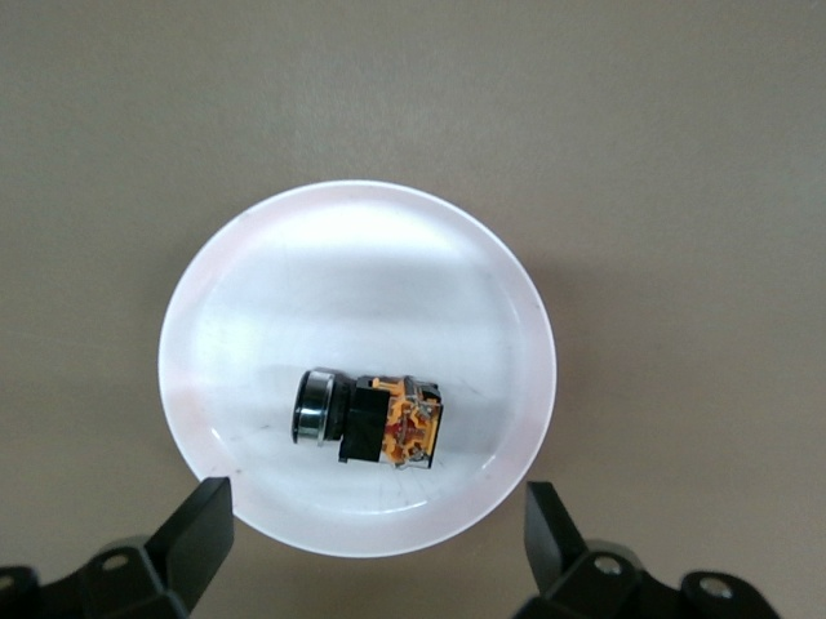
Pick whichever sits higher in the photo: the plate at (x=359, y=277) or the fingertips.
the plate at (x=359, y=277)
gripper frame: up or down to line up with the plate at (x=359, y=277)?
up
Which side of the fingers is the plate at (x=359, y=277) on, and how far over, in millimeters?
left 16
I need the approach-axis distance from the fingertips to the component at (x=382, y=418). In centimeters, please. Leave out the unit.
6.2
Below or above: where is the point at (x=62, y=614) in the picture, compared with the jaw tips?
below
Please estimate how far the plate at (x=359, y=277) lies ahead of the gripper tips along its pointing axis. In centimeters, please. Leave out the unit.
8.4
